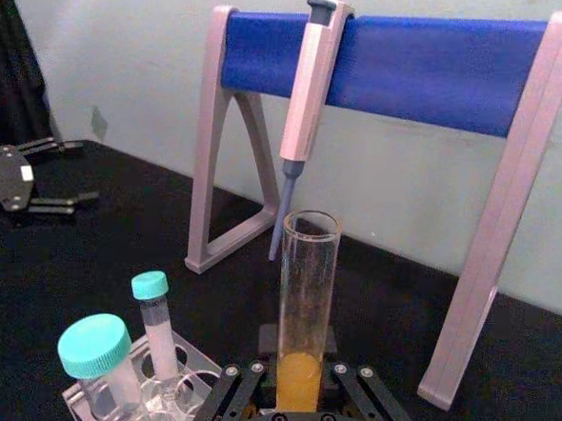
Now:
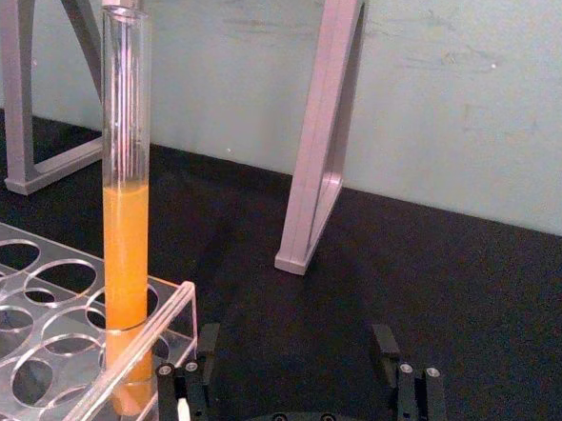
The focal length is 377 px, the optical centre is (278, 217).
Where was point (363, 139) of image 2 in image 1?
[525, 248]
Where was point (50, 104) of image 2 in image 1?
[217, 174]
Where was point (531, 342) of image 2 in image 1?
out of view
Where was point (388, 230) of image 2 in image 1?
[550, 362]
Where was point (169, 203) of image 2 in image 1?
hidden
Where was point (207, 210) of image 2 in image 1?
[351, 308]
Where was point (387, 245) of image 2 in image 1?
[549, 385]
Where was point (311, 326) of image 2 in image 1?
out of view
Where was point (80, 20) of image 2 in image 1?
[254, 125]
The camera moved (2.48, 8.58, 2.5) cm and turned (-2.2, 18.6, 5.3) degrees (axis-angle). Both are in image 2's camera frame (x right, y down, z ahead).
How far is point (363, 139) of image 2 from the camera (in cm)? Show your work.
Match in image 1: (525, 248)
Lens distortion: small
With the camera's turn undone = (525, 248) rotated by (2.2, -18.6, -5.3) degrees = (377, 216)
Shift in y = 216 - 139 = 77 px
Pixels from centre = 216 - 217 = -1 px
Depth = (focal length * move down - pixels from centre * move ahead) / shift = (377 * 8.58 - (-1) * 2.5) / 77 = (3234.66 - (-2.5)) / 77 = 3237.16 / 77 = 42.0 cm
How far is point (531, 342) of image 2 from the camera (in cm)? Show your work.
Match in image 1: out of view, so can't triangulate
Depth by eye ~ 26.5 cm
